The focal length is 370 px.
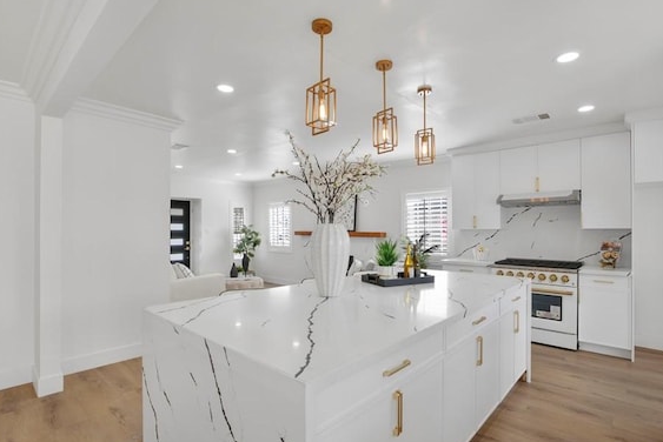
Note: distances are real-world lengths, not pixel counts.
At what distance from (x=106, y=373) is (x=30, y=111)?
2342mm

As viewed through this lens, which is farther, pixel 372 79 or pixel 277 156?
pixel 277 156

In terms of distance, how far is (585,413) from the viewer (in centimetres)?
256

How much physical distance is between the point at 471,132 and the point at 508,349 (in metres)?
2.64

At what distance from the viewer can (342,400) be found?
1.12 m

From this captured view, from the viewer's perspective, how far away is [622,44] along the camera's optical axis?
7.29 ft

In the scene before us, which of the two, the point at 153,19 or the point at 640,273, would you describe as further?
the point at 640,273

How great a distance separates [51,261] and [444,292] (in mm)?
2985

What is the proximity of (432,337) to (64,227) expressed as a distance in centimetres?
332

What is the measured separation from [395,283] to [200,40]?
1977 mm

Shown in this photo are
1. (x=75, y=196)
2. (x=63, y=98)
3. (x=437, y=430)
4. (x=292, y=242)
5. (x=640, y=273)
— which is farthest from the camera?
(x=292, y=242)

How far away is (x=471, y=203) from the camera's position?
16.4 feet

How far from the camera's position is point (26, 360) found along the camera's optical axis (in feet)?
10.2

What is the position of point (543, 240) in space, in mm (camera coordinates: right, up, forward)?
(2738, -250, 4668)

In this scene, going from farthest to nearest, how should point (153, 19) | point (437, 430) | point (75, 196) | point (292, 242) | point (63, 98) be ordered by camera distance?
point (292, 242), point (75, 196), point (63, 98), point (153, 19), point (437, 430)

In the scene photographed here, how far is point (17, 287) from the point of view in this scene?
3.07 metres

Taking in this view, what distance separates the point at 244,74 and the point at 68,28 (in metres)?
1.07

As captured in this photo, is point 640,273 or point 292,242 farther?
point 292,242

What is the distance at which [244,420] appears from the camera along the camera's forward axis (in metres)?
1.20

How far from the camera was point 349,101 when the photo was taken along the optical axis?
3296 mm

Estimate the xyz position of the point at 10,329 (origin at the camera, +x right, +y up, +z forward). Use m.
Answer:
(-2.59, -0.88, 3.05)

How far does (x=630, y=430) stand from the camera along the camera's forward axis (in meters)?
2.34

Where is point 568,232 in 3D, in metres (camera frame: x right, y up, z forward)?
(2.94, -0.14, 4.47)
